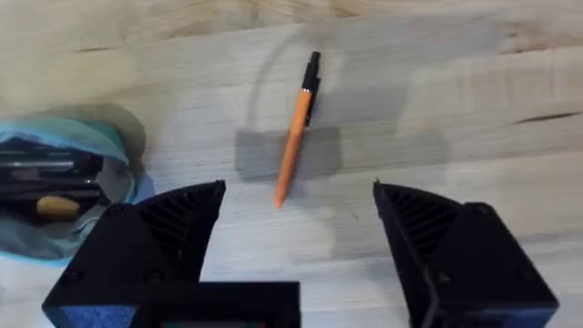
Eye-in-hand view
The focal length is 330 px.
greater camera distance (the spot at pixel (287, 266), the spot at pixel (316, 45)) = The spot at pixel (287, 266)
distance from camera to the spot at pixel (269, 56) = 11.5 inches
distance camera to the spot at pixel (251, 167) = 12.4 inches
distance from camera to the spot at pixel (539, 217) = 12.2 inches
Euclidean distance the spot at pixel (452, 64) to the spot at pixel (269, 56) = 6.2 inches
